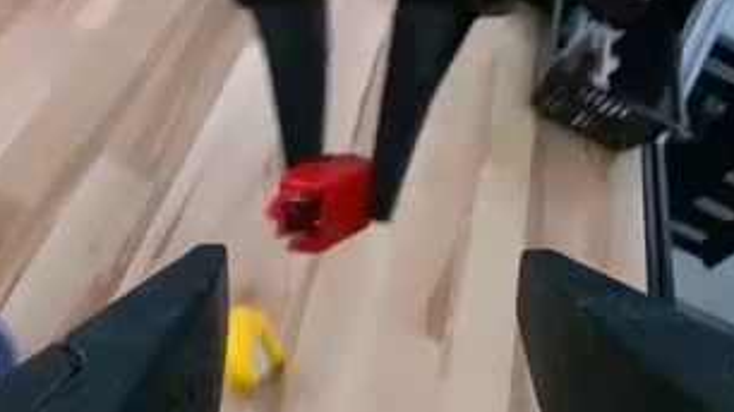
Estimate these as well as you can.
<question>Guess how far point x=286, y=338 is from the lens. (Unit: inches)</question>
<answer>The camera is 16.4 in from point x=286, y=338.</answer>
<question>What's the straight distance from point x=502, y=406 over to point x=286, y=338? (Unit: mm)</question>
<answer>Roughly 130 mm in a straight line.</answer>
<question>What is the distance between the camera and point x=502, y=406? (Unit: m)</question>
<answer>Close to 0.449 m.</answer>
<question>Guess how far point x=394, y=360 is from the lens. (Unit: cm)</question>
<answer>It's roughly 43.6 cm from the lens.</answer>
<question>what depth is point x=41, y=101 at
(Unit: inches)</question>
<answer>Maybe 17.1 in.</answer>
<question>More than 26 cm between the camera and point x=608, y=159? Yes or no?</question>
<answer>Yes</answer>
